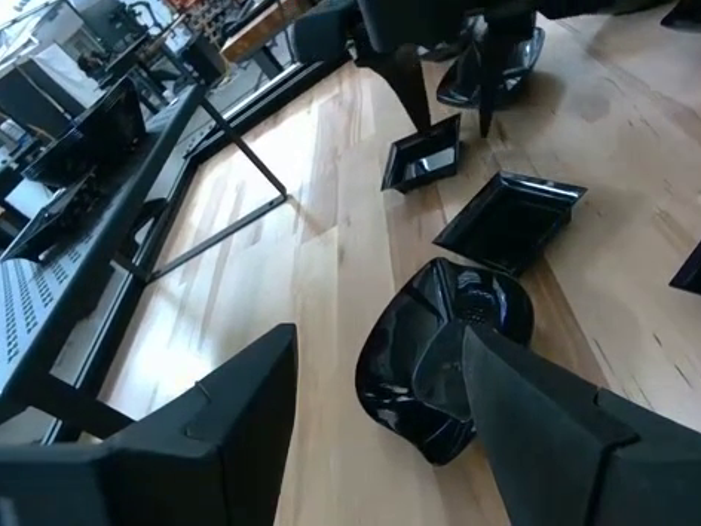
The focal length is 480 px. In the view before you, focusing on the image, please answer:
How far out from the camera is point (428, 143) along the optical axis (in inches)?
14.78

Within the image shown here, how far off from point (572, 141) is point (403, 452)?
215 mm

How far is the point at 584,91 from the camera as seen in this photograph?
33.1 centimetres

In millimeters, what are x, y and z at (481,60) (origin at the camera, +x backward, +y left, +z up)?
(-298, -81, 125)

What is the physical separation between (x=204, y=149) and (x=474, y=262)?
0.656m

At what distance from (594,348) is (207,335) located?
31.0 centimetres

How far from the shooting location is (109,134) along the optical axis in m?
0.368

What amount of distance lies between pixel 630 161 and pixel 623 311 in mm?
100

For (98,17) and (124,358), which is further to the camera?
(98,17)

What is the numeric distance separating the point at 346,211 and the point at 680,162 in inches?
9.45

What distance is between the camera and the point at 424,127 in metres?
0.354

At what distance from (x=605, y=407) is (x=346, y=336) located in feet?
0.795

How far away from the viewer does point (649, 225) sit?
0.232 metres

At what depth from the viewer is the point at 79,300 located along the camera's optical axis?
22.9 centimetres

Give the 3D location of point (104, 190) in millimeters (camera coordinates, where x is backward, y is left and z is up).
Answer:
(-330, 170, 50)

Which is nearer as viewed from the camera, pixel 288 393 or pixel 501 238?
pixel 288 393

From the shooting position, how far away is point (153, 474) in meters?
0.040

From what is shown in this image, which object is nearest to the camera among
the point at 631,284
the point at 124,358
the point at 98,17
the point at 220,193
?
the point at 631,284

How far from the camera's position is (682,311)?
0.643 ft

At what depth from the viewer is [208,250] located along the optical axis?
543 millimetres

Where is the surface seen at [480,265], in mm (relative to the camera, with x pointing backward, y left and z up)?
(-273, -73, -1)

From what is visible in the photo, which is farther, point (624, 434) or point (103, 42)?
point (103, 42)

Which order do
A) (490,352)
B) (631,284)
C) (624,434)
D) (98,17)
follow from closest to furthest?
(624,434)
(490,352)
(631,284)
(98,17)
